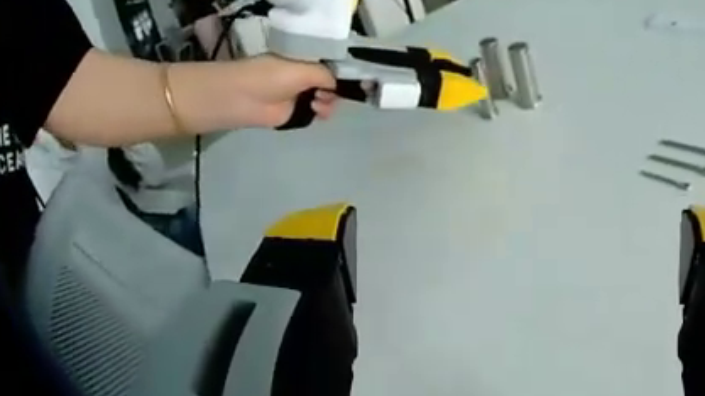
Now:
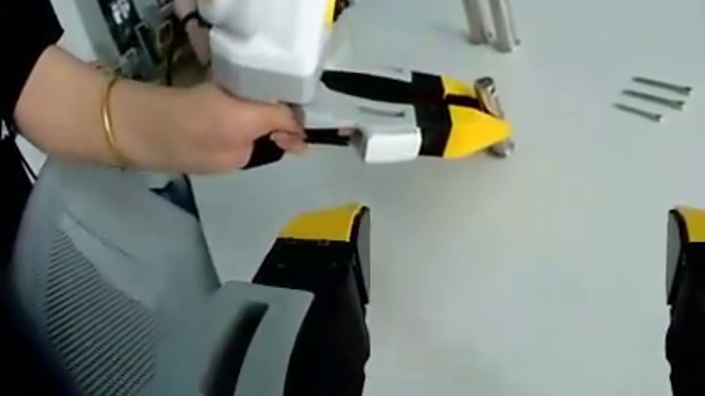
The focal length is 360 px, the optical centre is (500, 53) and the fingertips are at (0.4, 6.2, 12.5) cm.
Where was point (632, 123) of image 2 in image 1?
[659, 191]
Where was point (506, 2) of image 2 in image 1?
[527, 56]
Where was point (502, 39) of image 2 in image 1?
[524, 95]
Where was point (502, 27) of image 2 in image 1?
[524, 83]
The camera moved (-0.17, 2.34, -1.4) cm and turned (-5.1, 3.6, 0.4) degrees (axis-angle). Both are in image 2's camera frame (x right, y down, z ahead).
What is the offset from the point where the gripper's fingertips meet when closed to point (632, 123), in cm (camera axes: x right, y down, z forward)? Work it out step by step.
Same point in image 1: (659, 191)
Lens distortion: too large to triangulate
Depth by eye ≈ 25.3 cm
Right of the camera ≈ 9.8 cm
Down from the camera ≈ 5.3 cm
Offset = (right, down, depth) - fingertips = (9.8, 5.3, 25.3) - (0.4, 6.2, 12.5) = (9.4, -0.9, 12.8) cm
Would the fingertips close on that exact spot? no
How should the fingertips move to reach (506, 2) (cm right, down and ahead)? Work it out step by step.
Same point in image 1: (527, 56)
Lens distortion: small
Without the rotation = (527, 56) rotated by (5.1, -3.6, -0.4) degrees = (504, 24)
Parallax in y = 24 - 2 = 22 px
Pixels from centre = 24 - 53 = -29 px
Depth = (focal length * move down - pixels from centre * move ahead) / parallax = (360 * 2.34 - (-29) * (-1.4)) / 22 = (842.4 - 40.6) / 22 = 801.8 / 22 = 36.4 cm
Right of the camera = (x - centre x) * depth / focal length = (506 - 500) * 36.4 / 360 = 0.6 cm
Down from the camera = (y - centre y) * depth / focal length = (2 - 53) * 36.4 / 360 = -5.2 cm
Offset = (right, down, depth) - fingertips = (0.6, -5.2, 36.4) - (0.4, 6.2, 12.5) = (0.2, -11.4, 23.9) cm
Would the fingertips close on that exact spot? no
